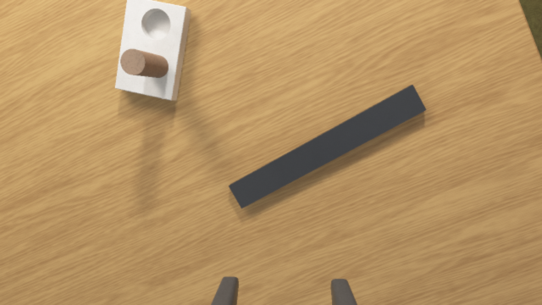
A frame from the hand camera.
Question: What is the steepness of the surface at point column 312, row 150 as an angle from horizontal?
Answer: 0°

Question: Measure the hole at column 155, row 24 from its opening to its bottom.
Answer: 1.0 cm

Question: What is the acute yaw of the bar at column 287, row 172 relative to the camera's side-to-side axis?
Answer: 30°

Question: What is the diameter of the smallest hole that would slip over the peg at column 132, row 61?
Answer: 2.0 cm

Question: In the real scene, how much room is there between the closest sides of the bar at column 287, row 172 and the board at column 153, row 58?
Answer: 9.1 cm

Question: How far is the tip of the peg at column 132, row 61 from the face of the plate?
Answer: 4.8 cm

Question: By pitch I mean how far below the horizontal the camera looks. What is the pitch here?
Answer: 80°

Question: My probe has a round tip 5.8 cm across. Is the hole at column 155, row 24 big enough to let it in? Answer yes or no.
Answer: no

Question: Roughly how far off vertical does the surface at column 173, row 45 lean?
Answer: 90°

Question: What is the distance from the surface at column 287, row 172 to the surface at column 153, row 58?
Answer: 14.7 cm

